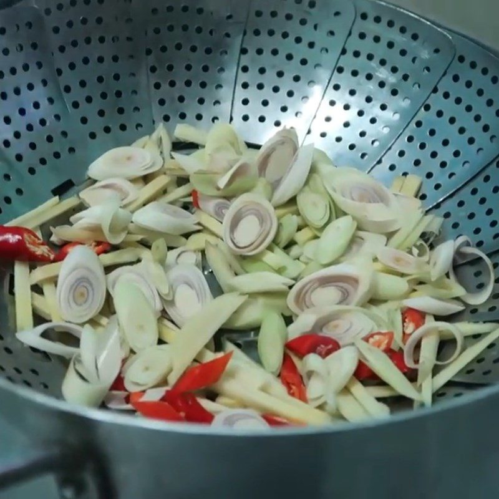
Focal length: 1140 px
A string stretched from the white lemongrass slice @ column 334, row 324 to the concentric ring in lemongrass slice @ column 80, row 285 would measure 94 mm.
The Euclidean distance from the sliced lemongrass @ column 201, row 330 to the red chili pepper piece @ column 202, row 375 measures 23 mm.
Measured in 3D, the distance from the chopped vegetable piece @ column 292, row 379 to the julienned yellow strip @ column 104, row 260 is 88 mm.
The camera is separated from the red chili pepper piece @ column 202, row 375 by 376 mm.
A straight line from pixel column 259, row 24 to pixel column 418, row 169 would be 90 mm long.
